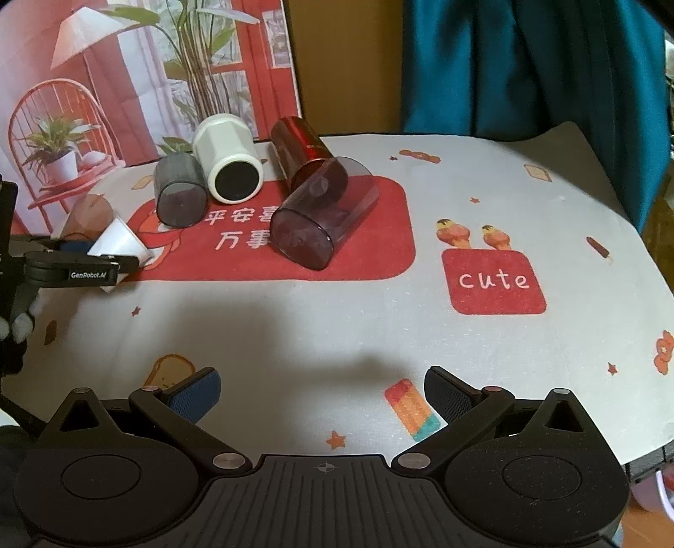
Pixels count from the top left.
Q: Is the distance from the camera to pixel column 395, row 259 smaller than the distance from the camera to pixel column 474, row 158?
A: yes
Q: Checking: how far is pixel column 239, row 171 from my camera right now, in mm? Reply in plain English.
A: Depth: 327 millimetres.
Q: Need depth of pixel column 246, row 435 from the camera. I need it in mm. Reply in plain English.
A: That's 188 millimetres.
